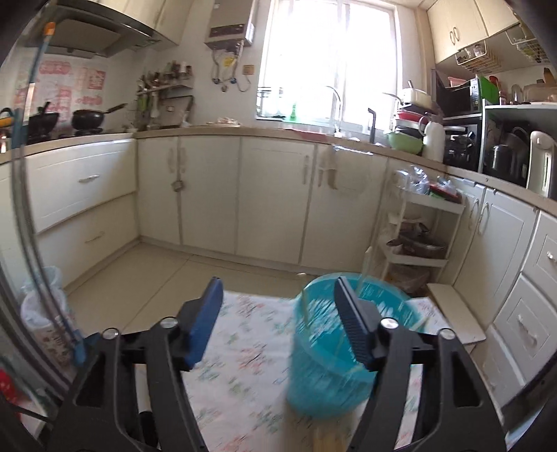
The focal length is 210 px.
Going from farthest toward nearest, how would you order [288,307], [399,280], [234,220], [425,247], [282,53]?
[282,53]
[234,220]
[399,280]
[425,247]
[288,307]

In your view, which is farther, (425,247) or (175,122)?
(175,122)

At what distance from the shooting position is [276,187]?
1053mm

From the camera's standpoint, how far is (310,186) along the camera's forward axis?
1.03 meters

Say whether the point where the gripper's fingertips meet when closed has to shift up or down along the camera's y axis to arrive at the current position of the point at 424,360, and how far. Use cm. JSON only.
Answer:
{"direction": "down", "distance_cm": 1.8}

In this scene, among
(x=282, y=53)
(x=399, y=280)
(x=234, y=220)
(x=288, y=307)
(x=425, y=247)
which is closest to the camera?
(x=288, y=307)

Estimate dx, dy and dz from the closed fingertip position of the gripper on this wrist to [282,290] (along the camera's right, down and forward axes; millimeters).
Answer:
(28, 305, 958)

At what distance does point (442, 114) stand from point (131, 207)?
222.9cm

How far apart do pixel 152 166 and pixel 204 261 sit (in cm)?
67.1

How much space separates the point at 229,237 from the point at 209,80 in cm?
125.8

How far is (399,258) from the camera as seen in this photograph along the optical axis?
2.675ft

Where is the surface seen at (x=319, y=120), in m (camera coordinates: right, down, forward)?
(0.311, -0.783, 1.423)

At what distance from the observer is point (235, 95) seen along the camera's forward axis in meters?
1.39

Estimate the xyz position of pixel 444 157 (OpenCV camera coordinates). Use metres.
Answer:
(1.056, -0.433, 0.997)

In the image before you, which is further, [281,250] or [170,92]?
[170,92]

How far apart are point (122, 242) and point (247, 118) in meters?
1.25

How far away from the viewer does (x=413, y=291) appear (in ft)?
2.89

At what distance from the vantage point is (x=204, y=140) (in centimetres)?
101.6

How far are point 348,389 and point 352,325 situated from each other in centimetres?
8.6

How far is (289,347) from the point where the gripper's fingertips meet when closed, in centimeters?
22.4

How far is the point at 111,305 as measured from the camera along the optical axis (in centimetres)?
75.0

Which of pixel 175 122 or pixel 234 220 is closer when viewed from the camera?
pixel 234 220

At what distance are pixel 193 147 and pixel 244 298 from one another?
94.4cm

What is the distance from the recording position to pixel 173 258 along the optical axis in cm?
123.5

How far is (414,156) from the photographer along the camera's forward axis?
34.95 inches

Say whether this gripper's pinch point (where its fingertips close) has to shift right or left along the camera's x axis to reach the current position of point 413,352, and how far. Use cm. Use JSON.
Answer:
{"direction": "right", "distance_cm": 5.1}

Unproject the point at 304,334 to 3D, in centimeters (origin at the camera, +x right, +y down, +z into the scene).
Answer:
(2.0, 8.2, 14.5)
